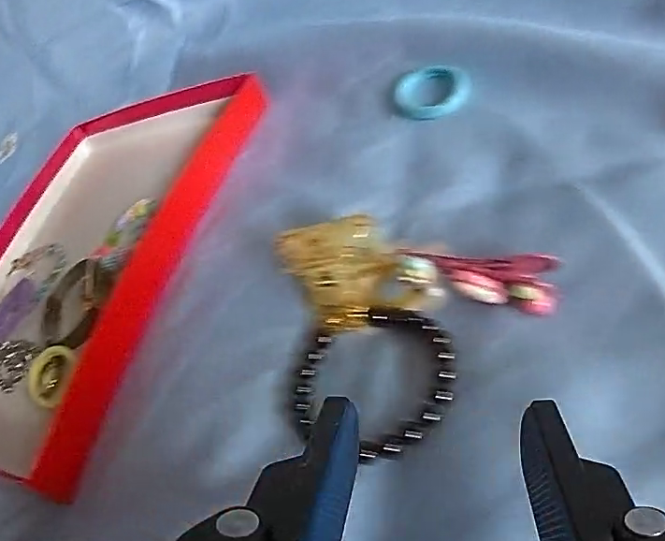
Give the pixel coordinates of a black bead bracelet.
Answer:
(374, 381)

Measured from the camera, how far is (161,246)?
29.5cm

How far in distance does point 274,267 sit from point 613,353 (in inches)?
6.08

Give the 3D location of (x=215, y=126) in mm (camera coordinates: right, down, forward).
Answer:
(-72, -85, 334)

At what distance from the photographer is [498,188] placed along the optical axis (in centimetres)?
22.2

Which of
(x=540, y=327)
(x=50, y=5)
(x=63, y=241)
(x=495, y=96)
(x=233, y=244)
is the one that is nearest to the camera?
(x=540, y=327)

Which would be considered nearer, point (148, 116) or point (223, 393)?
point (223, 393)

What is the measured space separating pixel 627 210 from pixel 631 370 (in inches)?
2.54

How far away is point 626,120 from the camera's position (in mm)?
205

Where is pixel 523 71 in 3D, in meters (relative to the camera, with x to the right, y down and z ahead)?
(0.087, -0.094, 0.248)

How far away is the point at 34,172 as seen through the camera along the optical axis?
1.889 ft

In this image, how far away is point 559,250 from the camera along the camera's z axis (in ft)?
0.61

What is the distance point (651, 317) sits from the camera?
151mm

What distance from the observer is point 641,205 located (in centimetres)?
17.8

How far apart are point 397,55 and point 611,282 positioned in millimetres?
199

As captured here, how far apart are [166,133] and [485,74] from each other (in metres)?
0.26

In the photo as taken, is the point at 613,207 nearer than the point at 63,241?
Yes

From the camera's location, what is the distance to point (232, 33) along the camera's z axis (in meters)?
0.48
